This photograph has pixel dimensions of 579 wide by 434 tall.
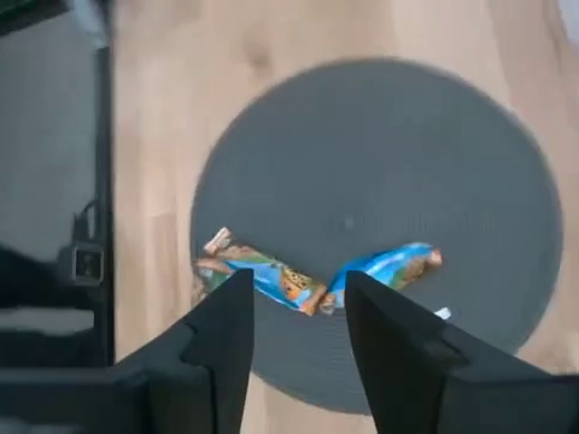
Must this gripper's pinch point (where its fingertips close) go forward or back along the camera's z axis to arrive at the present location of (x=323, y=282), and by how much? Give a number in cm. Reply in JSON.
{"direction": "forward", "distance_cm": 30.1}

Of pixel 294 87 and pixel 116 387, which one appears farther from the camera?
pixel 294 87

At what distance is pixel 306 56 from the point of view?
456 millimetres

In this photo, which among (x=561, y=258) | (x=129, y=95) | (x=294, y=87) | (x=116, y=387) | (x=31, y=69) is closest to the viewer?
(x=116, y=387)

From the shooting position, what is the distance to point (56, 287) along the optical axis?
48.4 centimetres

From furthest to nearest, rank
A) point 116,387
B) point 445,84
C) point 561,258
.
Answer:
point 445,84
point 561,258
point 116,387

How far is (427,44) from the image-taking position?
16.52 inches

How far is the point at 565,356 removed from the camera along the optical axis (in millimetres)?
348

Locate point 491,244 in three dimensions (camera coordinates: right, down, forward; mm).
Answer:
(189, 25, 374)

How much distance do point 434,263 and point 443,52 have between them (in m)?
0.222

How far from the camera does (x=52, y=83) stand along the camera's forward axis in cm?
56.3

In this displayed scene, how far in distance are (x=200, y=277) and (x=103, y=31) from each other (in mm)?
399

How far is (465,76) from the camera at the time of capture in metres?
0.405

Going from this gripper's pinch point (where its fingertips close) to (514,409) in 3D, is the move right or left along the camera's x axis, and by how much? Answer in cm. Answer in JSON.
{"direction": "right", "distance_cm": 2.2}

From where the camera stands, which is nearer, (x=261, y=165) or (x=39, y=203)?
(x=261, y=165)

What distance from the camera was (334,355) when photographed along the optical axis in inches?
15.59

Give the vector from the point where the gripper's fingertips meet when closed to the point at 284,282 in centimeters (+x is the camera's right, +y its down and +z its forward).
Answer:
(-1.0, 5.0, 29.3)

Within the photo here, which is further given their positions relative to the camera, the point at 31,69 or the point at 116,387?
the point at 31,69

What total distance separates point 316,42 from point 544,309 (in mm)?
361

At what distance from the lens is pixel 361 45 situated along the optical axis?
440 millimetres

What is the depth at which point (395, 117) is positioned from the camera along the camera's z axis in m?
0.415

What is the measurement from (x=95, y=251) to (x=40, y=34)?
38.0 cm

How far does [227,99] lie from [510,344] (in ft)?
1.306

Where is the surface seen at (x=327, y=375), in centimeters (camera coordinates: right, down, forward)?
(3.8, 16.0, 39.5)

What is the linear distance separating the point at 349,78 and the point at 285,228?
18.1 cm

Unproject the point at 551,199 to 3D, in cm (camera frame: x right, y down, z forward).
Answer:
(24.0, -1.6, 36.7)

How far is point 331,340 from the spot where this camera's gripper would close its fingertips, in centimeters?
31.2
